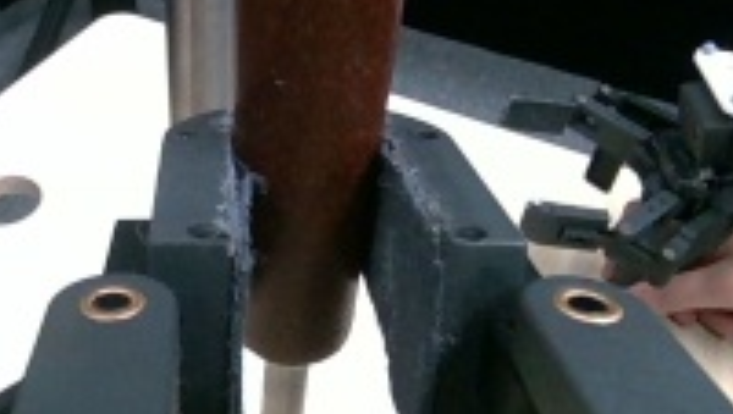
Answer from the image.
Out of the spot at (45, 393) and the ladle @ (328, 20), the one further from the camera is the ladle @ (328, 20).
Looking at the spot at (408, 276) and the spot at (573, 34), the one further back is the spot at (573, 34).
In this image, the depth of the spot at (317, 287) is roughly eleven centimetres.
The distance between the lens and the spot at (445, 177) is nine centimetres.
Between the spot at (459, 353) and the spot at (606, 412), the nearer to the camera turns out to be the spot at (606, 412).
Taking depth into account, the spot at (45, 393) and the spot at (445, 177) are five centimetres apart.
